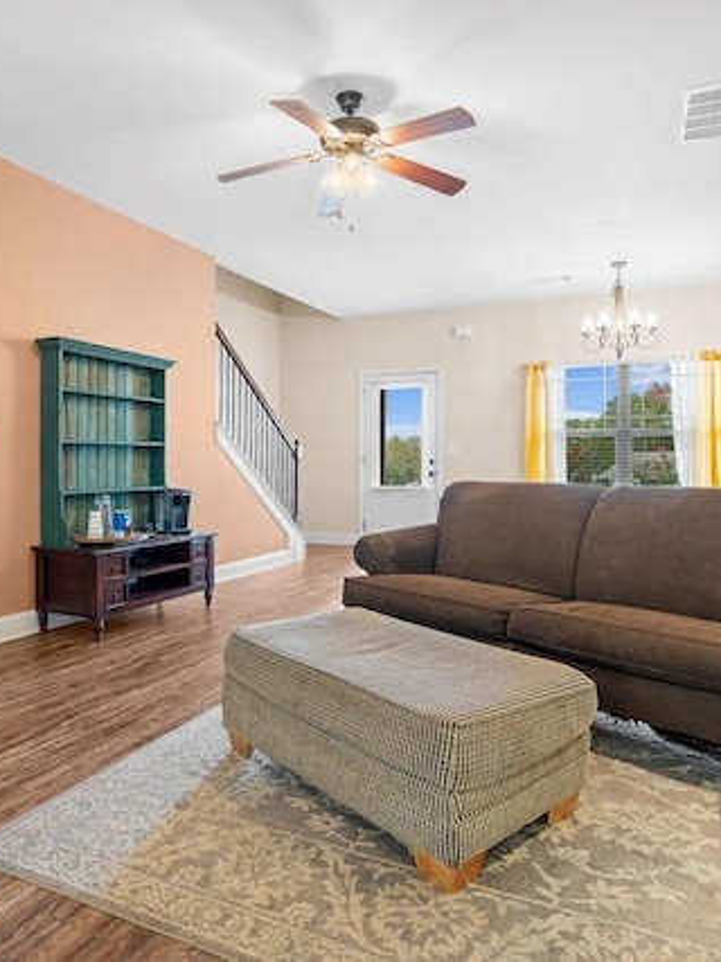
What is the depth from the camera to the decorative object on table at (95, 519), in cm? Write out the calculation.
Opposite edges: (98, 496), (93, 543)
Actual size across the view ≈ 29.2 cm
Size in pixels = √((98 − 93)² + (543 − 496)²) = 47 px
Focal length ≈ 680 px
Distance from the camera = focal length × actual size / size in pixels = 680 × 29.2 / 47 = 422.5 cm
